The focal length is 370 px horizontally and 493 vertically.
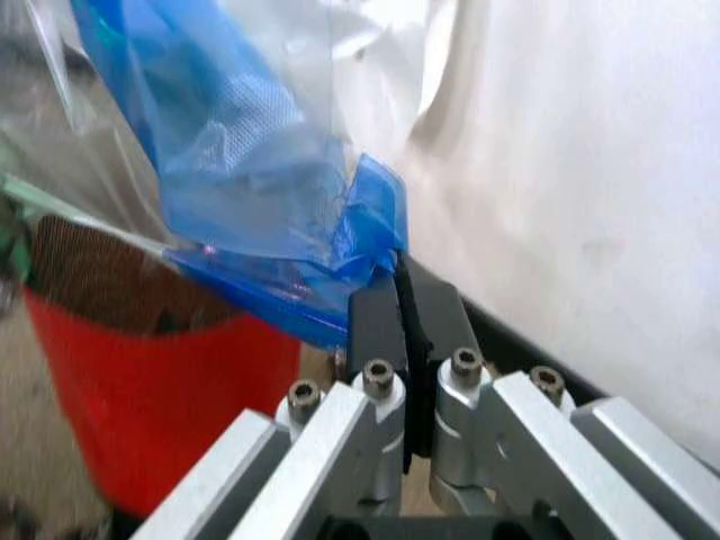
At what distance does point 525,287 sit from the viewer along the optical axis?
1.277 feet

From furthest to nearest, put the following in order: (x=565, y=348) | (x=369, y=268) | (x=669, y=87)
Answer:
1. (x=565, y=348)
2. (x=669, y=87)
3. (x=369, y=268)

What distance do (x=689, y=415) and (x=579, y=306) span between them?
0.354 feet

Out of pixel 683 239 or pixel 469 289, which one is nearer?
pixel 683 239

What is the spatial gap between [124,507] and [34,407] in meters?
0.15

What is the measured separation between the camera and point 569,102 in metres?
0.33

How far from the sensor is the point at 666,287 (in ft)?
1.01

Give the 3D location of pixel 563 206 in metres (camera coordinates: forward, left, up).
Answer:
(0.349, -0.201, 0.050)

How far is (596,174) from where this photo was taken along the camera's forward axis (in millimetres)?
324

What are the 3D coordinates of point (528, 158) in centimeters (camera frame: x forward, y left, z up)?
(36.1, -17.2, 8.8)

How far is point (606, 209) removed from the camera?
1.064 ft

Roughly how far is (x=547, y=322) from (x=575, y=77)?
18.1 cm

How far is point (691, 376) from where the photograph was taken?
309mm

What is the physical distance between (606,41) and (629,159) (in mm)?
76

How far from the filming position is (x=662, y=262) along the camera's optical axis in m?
0.31

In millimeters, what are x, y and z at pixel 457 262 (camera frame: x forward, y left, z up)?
(438, -123, 11)

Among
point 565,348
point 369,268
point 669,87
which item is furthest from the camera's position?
point 565,348

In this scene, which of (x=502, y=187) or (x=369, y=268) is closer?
(x=369, y=268)

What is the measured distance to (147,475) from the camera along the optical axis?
0.26 meters

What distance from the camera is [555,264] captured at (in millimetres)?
364

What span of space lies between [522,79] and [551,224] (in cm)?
11.0

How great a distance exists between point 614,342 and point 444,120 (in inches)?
9.49

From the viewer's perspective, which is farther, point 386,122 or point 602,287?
point 386,122
